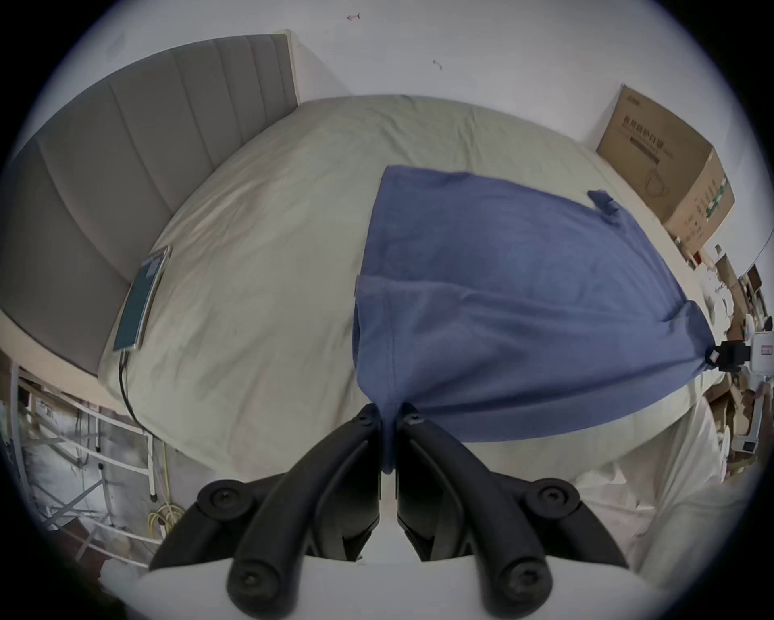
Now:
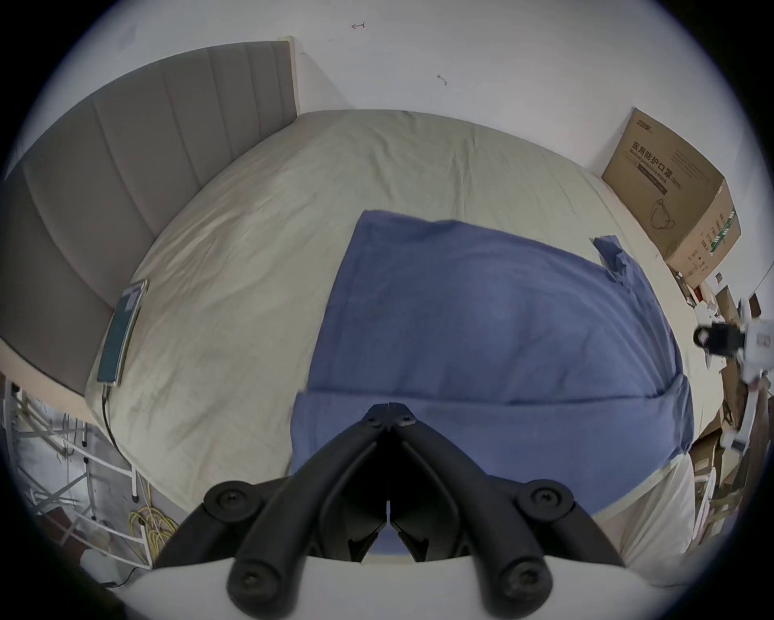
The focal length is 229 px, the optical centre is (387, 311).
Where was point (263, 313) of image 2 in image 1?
[306, 249]
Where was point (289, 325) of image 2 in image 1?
[334, 256]
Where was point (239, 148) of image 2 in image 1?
[248, 134]
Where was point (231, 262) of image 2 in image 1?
[265, 217]
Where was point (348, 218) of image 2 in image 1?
[373, 175]
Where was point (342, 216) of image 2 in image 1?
[367, 174]
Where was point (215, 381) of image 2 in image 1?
[258, 314]
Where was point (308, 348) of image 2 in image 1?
[357, 272]
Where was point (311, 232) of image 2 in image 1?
[341, 187]
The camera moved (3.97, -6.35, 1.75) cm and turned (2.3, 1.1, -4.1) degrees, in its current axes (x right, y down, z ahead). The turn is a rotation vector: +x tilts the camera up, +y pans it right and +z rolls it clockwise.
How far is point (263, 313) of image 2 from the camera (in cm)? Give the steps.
In image 1: (306, 249)
Lens distortion: too large to triangulate
Depth ≈ 20.9 cm
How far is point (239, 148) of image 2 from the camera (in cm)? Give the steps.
In image 1: (248, 134)
Lens distortion: too large to triangulate
Depth ≈ 43.6 cm
